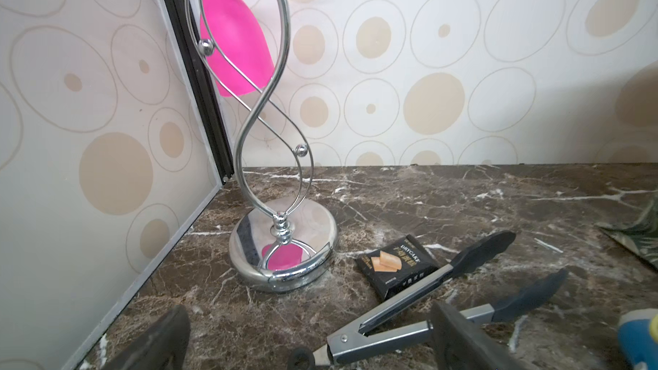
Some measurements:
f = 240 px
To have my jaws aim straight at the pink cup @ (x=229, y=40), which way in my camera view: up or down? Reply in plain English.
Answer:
Camera frame says up.
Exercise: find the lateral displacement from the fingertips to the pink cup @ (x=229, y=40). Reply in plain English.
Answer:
Something like 3.6 inches left.
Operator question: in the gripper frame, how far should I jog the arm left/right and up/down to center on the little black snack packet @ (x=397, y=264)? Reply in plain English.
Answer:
The gripper should go 3.8 inches right and 4.2 inches down.
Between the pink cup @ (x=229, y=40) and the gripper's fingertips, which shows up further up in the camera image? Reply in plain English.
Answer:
In the camera image, the pink cup @ (x=229, y=40) appears further up.
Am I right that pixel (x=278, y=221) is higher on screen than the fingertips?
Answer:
Yes.
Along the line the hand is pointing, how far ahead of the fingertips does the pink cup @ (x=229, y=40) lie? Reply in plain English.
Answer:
Around 10.0 inches to go.
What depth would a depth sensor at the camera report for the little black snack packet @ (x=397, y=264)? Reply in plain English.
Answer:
10.3 inches from the camera.
